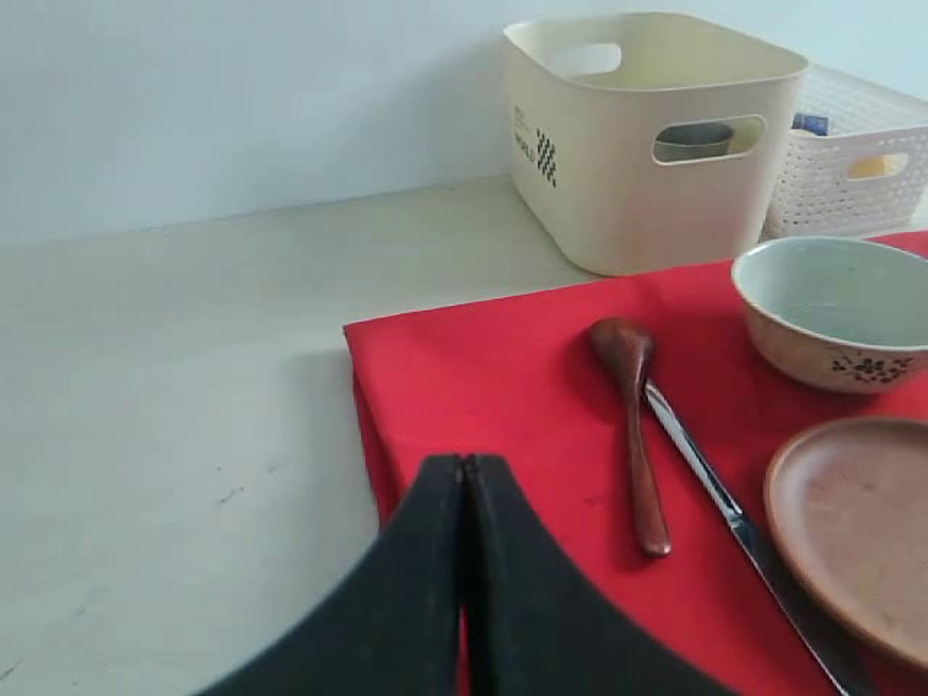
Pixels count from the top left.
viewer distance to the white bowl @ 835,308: 457mm
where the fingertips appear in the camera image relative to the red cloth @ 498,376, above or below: below
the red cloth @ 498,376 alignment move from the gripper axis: 20mm right; 113mm down
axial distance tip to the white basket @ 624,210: 392mm
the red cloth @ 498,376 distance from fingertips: 309mm
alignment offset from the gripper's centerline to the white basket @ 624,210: 112mm right; 35mm down
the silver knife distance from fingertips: 241mm
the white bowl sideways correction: 236mm right
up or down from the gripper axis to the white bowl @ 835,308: down
